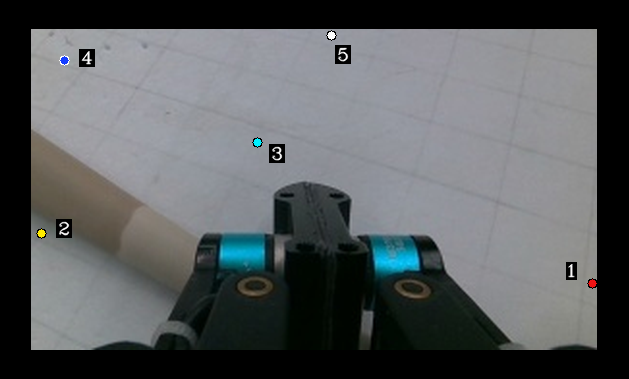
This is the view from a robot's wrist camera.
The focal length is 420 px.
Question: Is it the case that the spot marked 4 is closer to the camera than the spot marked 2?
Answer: No

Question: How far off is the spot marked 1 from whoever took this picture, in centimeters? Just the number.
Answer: 11

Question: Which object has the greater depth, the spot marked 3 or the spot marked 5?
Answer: spot marked 5

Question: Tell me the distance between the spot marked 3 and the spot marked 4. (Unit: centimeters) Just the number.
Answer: 8

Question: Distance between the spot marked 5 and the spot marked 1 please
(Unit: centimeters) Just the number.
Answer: 11

